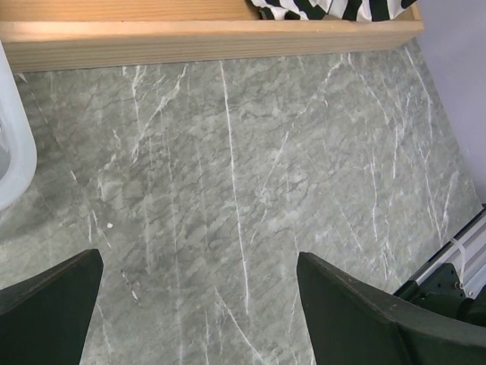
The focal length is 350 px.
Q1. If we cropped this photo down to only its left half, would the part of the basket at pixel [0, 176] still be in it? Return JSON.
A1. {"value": "yes"}

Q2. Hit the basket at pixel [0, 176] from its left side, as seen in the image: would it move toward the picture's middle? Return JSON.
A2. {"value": "yes"}

